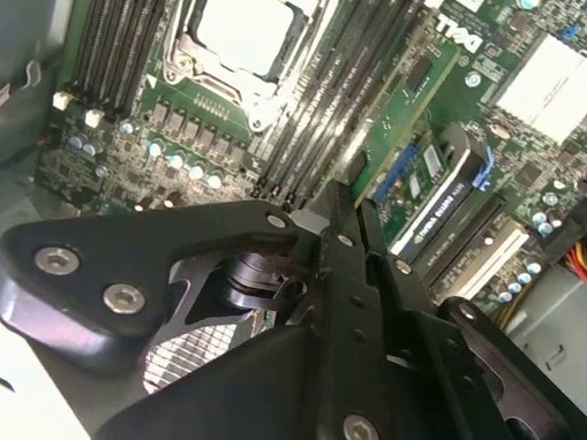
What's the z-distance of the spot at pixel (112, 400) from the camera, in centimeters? approximately 7.1 centimeters
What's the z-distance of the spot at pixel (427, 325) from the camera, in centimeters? approximately 9.8 centimeters
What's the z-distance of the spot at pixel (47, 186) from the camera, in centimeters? approximately 31.9 centimeters
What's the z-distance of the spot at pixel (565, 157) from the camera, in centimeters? approximately 25.4 centimeters
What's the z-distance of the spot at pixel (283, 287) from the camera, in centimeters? approximately 11.9 centimeters
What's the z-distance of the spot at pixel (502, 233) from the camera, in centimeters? approximately 27.8 centimeters
